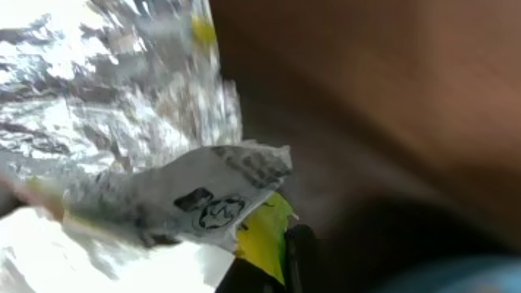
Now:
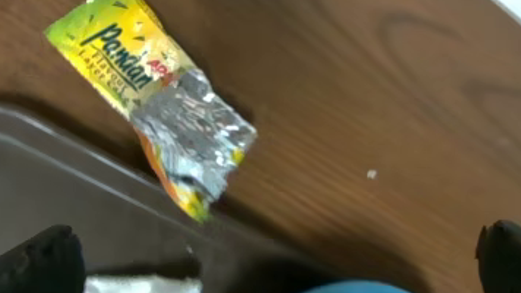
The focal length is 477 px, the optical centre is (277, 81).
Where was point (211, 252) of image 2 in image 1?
[301, 182]
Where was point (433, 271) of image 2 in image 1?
out of view
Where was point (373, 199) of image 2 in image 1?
out of view
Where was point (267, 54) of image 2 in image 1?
out of view
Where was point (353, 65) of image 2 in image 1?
out of view
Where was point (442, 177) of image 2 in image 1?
out of view
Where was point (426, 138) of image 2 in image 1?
out of view
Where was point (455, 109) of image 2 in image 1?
out of view
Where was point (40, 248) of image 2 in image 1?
on the gripper
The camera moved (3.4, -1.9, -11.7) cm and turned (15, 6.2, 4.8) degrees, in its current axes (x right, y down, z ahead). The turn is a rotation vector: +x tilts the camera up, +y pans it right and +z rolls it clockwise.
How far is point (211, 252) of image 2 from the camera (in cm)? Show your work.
Same point in image 1: (301, 182)
Lens distortion: small
Corrected for the turn = (301, 182) rotated by (-15, -6.2, -4.8) degrees = (264, 323)
Shift in y = 323 - 252 = 71 px
Pixels from centre = 323 - 81 = 242 px
Depth = (focal length * move down - pixels from centre * move ahead) / shift = (477 * (-1.9) - 242 * (-11.7)) / 71 = (-906.3 - (-2831.4)) / 71 = 1925.1 / 71 = 27.1 cm
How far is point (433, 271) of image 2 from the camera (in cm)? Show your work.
Same point in image 1: out of view, so can't triangulate
Depth ~ 35.4 cm
